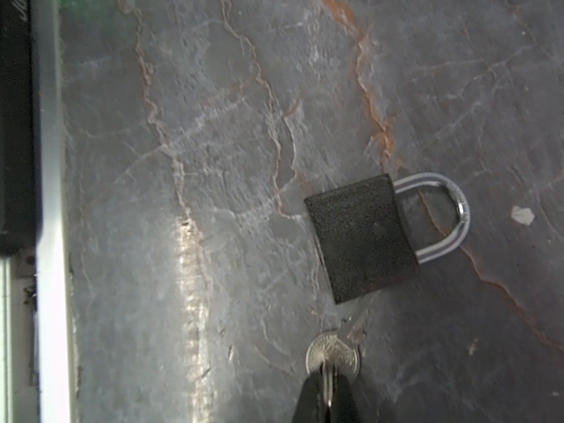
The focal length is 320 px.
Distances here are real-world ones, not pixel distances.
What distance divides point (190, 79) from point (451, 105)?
3.73 inches

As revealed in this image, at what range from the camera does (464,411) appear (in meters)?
0.093

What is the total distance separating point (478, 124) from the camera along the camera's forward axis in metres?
0.109

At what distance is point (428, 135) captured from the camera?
11.0 cm

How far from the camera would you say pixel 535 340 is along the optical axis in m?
0.095

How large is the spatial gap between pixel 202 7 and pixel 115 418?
0.435 feet

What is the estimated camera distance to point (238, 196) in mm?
112

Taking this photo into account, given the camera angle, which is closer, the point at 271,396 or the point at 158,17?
the point at 271,396

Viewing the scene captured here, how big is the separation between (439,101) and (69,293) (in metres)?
0.138

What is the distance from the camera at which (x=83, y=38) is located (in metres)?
0.127

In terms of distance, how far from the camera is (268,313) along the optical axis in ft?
0.342

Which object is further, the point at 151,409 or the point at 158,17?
the point at 158,17

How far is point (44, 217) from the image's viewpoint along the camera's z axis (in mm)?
115

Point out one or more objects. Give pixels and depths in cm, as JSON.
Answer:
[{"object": "silver key", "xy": [332, 352], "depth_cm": 10.0}, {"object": "black padlock", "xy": [365, 236], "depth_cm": 9.3}]

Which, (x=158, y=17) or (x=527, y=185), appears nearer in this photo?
(x=527, y=185)

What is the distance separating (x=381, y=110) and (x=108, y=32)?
0.334 ft

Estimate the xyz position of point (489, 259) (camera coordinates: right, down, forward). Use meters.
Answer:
(0.071, 0.015, 0.101)

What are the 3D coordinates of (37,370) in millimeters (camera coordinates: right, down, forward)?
(-73, 46, 108)
